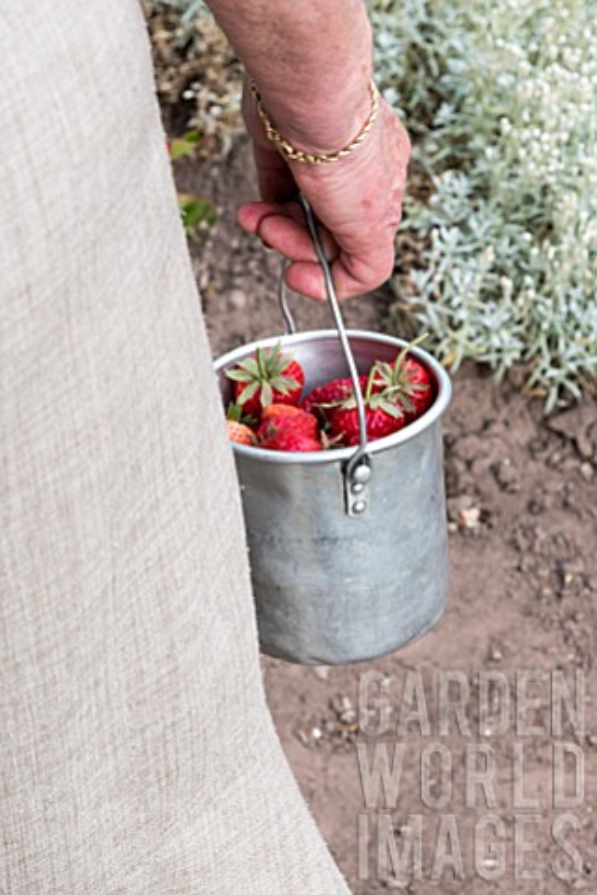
Tell me how far into the scene the strawberry near column 267, row 381 sits, measured from the camera. Use metres.
1.35 m.
At what distance from the camera does the wire bucket handle appear (metres)?
1.27 m.
How much distance separates the camera from the bucket rim (metres)?
1.27 m.
Depth-wise, pixel column 8, row 608 or the metal bucket: which comes first?
Pixel column 8, row 608.
What's the distance from my viewpoint to pixel column 334, row 586 (metres)?
1.34 m.
Compare the gold chain bracelet with pixel column 388, row 769: which one is closer to the camera?
The gold chain bracelet.
Quick check: how far is the gold chain bracelet near column 301, row 153 from the wire bucket handle near column 360, row 455 (metres)?
0.17 m.
Is pixel column 36, row 206 at less than 0.4 m from the camera? True or false?
False.
